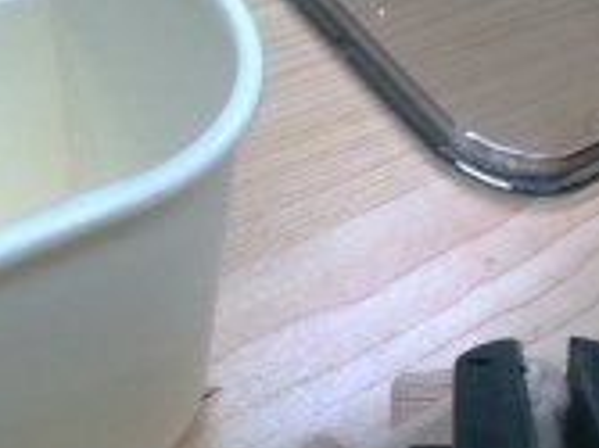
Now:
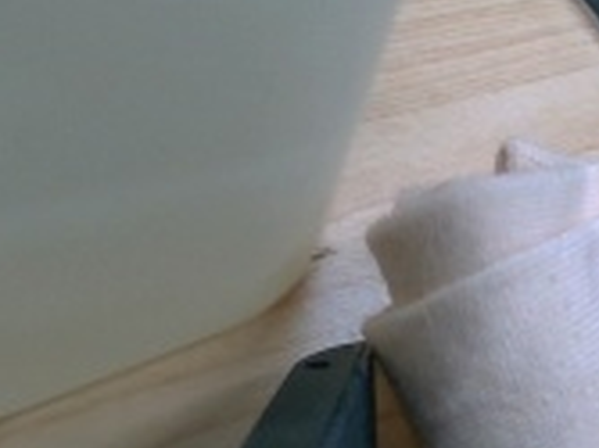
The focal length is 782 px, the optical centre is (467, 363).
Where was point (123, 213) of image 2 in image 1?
[37, 423]
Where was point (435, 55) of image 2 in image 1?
[288, 200]
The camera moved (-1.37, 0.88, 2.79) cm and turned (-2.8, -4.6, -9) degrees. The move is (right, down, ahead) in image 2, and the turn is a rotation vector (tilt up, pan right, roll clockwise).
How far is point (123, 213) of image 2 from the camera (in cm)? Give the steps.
Match in image 1: (37, 423)
Lens distortion: small
With the camera's turn undone = (37, 423) rotated by (2.8, 4.6, 9) degrees = (115, 323)
Shift in y = 323 - 213 = 110 px
Pixels from centre = 323 - 363 = -40 px
Depth = (focal length · move down - pixels from centre · move ahead) / shift = (782 · 0.88 - (-40) · 2.79) / 110 = (688.16 - (-111.6)) / 110 = 799.76 / 110 = 7.3 cm
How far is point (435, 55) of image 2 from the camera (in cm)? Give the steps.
Match in image 1: (288, 200)
Lens distortion: small
With the camera's turn undone = (288, 200) rotated by (2.8, 4.6, 9) degrees = (381, 141)
Shift in y = 141 - 55 = 86 px
Pixels from centre = 141 - 363 = -222 px
Depth = (focal length · move down - pixels from centre · move ahead) / shift = (782 · 0.88 - (-222) · 2.79) / 86 = (688.16 - (-619.38)) / 86 = 1307.54 / 86 = 15.2 cm
